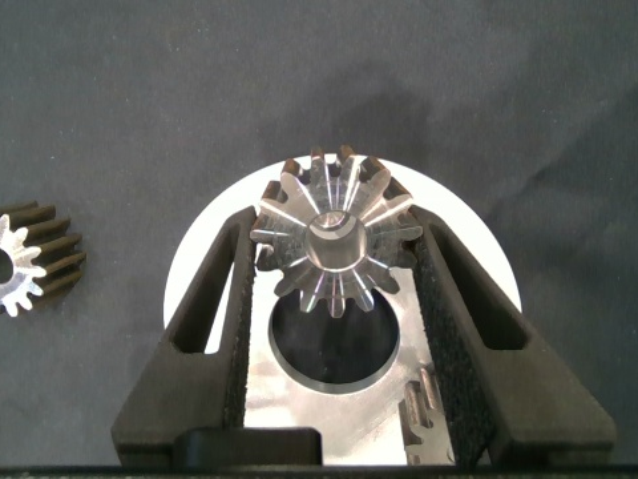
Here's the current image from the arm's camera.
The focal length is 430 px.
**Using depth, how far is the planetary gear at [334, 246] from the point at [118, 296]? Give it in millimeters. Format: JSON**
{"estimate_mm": 118}

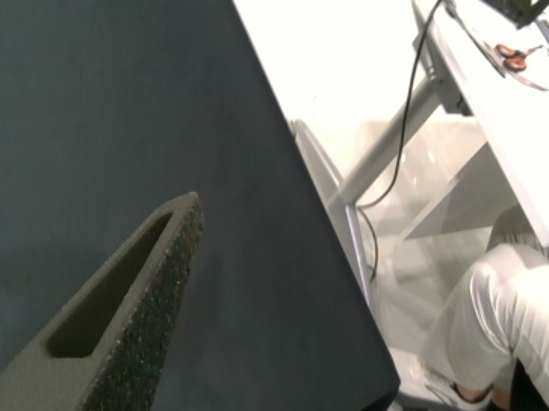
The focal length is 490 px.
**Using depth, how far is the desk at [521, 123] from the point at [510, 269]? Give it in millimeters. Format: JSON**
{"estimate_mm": 251}

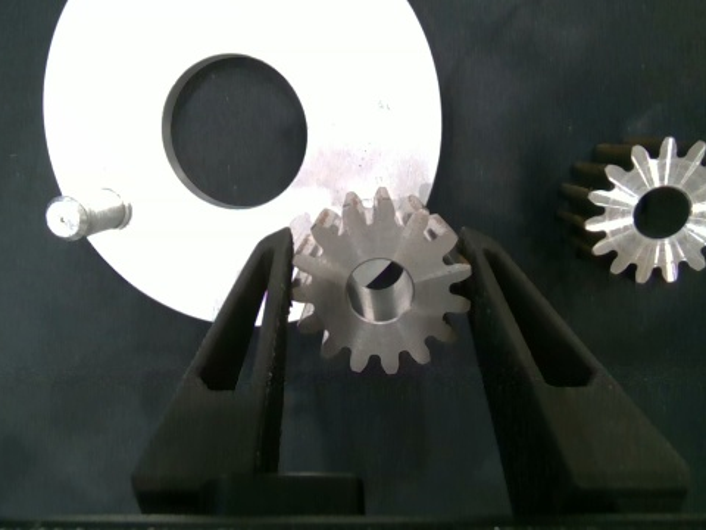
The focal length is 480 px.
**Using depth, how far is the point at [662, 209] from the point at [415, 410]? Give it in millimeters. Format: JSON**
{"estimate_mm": 108}

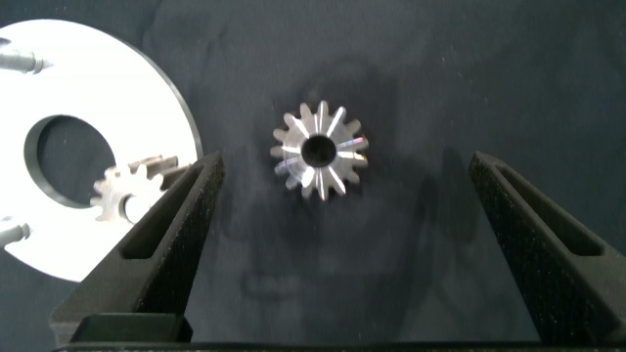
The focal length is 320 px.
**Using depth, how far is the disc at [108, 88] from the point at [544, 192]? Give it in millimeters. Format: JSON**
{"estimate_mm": 221}

